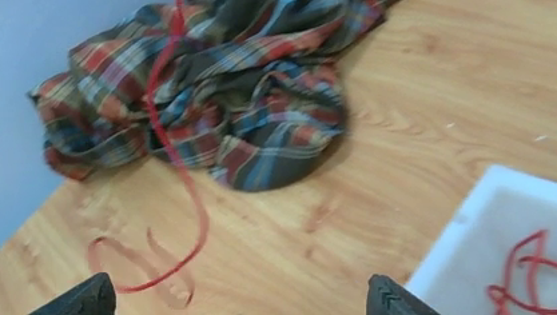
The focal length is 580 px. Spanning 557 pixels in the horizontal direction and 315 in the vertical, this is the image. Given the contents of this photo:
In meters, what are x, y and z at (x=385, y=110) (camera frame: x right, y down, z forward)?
(0.086, -0.037, 0.472)

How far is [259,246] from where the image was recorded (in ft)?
1.45

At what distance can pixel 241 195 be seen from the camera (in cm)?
48.7

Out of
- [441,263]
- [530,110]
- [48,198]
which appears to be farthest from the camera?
[48,198]

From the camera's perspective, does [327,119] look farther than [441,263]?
Yes

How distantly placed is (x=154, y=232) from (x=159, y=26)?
0.711 feet

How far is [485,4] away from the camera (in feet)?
1.62

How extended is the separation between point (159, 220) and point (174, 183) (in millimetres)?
42

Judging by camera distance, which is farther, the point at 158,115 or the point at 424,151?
the point at 158,115

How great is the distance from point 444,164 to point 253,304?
16.9cm

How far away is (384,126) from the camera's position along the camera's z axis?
1.511 ft

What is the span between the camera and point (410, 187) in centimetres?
40.9

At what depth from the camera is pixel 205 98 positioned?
501 millimetres

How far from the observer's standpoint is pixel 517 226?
0.29 meters

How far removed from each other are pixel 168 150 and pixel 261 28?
0.457 ft

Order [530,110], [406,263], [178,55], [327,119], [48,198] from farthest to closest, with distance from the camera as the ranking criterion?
1. [48,198]
2. [178,55]
3. [327,119]
4. [530,110]
5. [406,263]

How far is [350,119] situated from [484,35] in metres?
0.12

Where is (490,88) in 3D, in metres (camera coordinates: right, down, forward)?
(0.156, -0.050, 0.434)

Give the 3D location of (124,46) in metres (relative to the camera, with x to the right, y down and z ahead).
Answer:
(-0.145, -0.104, 0.547)

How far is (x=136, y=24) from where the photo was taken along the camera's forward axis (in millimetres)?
582

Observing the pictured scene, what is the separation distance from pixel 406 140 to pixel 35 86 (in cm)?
41.7

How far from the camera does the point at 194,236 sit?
0.48 meters

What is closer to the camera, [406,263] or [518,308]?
[518,308]
